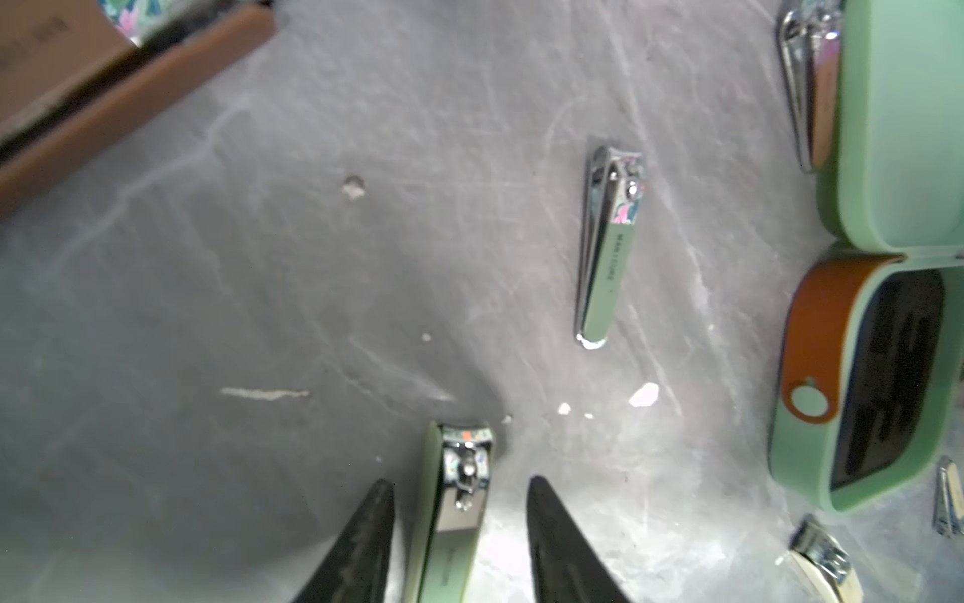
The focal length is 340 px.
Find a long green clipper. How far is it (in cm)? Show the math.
Pixel: (607, 245)
Endpoints: (580, 245), (631, 250)
Span in pixels = √((631 - 580)² + (250 - 245)²) = 51 px
Real span ≈ 1.7 cm
Distance = focal length · real span / span in pixels = 340 · 1.7 / 51 = 11.3 cm
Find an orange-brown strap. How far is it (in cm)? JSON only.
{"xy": [819, 334], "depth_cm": 13.7}
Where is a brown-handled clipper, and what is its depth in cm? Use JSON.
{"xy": [809, 89], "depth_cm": 12.6}
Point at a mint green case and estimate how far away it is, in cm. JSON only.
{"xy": [798, 459], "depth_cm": 14.7}
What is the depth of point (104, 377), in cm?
7.1
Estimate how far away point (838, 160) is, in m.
0.136
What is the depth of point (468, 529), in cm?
9.5
